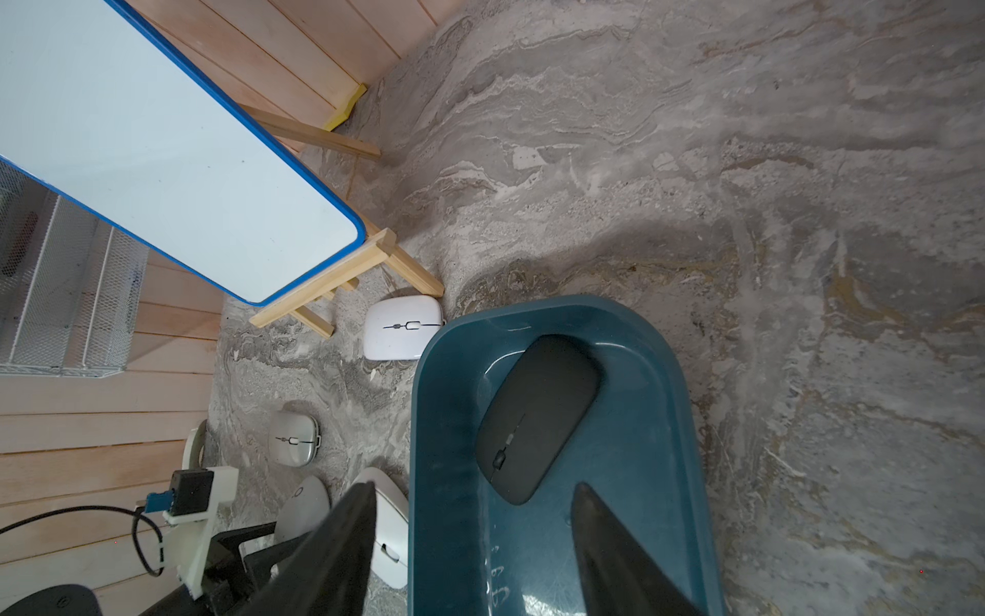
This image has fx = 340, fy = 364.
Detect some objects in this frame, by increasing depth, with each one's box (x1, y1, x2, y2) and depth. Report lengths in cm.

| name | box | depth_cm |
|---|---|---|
| small whiteboard | [0, 0, 365, 305] | 22.3 |
| black computer mouse | [475, 335, 601, 505] | 23.3 |
| blue plastic tray | [408, 296, 725, 616] | 25.4 |
| wooden easel | [240, 105, 444, 339] | 26.2 |
| white computer mouse | [356, 467, 409, 589] | 29.2 |
| white computer mouse | [363, 295, 444, 360] | 32.8 |
| white computer mouse | [268, 411, 320, 467] | 42.1 |

